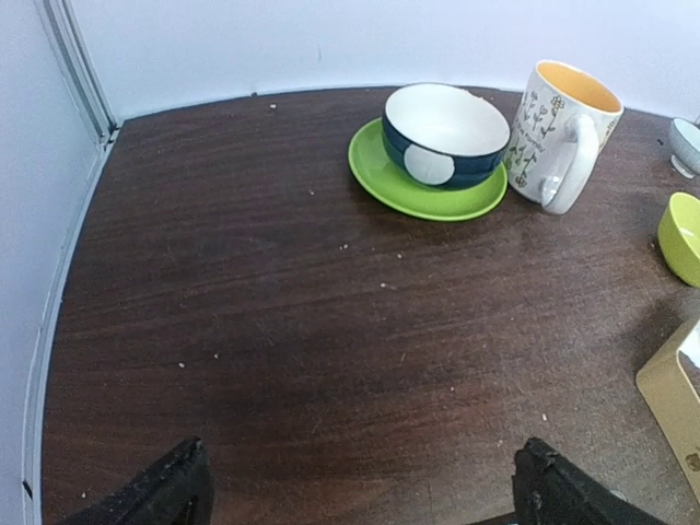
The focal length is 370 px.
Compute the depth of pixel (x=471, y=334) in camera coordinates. 0.25 metres.
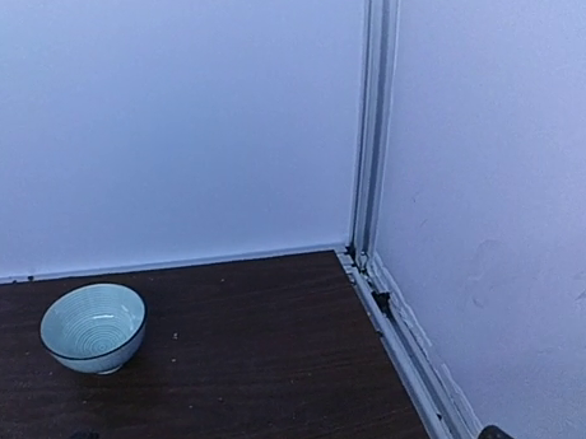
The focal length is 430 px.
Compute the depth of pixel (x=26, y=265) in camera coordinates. 0.54 metres.
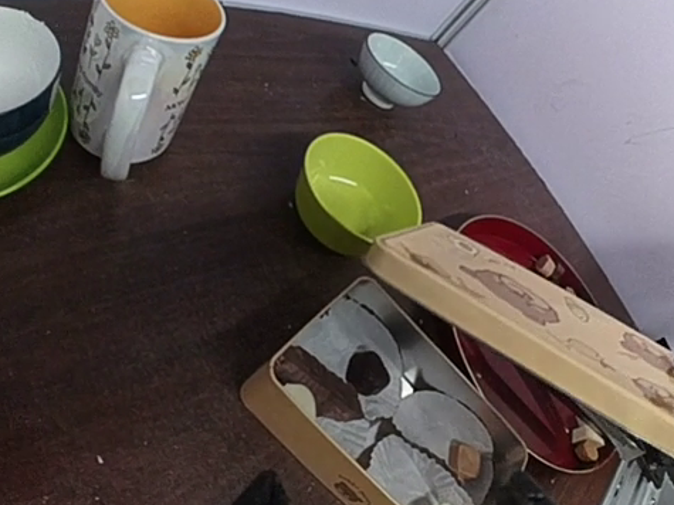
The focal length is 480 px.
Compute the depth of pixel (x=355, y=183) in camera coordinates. 0.43 metres.
